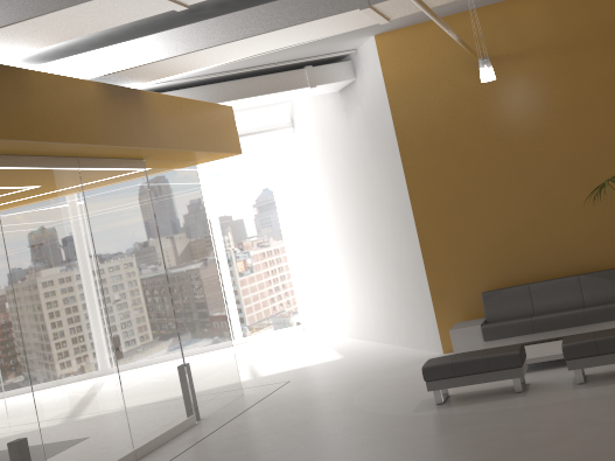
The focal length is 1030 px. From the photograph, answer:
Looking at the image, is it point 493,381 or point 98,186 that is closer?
point 493,381

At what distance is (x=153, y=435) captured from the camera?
11.5 m

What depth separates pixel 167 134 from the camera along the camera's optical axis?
40.1 feet

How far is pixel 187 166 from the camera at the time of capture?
14.0 m

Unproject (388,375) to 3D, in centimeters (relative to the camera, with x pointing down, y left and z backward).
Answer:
(185, -102, -1346)

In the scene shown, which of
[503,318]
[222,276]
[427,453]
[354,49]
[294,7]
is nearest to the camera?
[427,453]

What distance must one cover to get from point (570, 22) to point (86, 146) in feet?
22.6

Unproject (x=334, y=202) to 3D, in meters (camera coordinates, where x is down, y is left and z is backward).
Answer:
(-0.49, -0.46, -18.02)

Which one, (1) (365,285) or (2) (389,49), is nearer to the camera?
(2) (389,49)

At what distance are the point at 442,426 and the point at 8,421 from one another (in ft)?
12.7

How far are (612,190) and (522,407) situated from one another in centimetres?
486

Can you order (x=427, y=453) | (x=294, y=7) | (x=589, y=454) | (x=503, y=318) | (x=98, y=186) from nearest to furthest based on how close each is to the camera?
(x=589, y=454)
(x=427, y=453)
(x=294, y=7)
(x=98, y=186)
(x=503, y=318)

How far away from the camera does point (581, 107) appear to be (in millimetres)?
13719

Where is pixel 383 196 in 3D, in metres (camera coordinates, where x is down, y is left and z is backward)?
(-0.51, -1.12, -15.45)

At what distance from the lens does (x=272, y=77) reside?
1522 cm

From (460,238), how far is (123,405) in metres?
5.48

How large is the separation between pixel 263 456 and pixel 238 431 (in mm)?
1679

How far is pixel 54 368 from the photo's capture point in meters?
9.79

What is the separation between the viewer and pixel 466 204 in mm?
14193

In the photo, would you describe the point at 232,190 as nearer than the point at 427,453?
No

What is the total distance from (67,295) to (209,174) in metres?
11.8

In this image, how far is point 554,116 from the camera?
13.8 meters

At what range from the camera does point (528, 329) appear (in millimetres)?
12994
